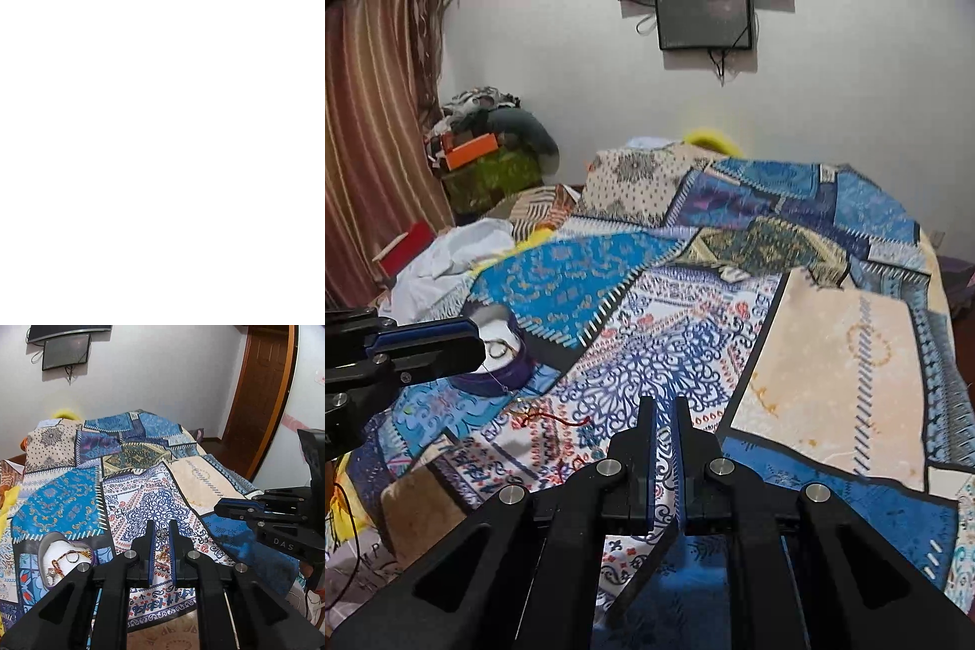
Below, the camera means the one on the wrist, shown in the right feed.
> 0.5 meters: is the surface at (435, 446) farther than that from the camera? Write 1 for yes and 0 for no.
0
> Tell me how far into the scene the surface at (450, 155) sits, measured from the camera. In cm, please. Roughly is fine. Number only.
113
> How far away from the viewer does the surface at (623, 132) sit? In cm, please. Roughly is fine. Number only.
137
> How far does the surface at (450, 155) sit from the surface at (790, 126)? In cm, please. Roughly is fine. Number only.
162
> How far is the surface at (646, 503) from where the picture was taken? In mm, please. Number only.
69
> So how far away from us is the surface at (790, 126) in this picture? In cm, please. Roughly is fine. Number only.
106
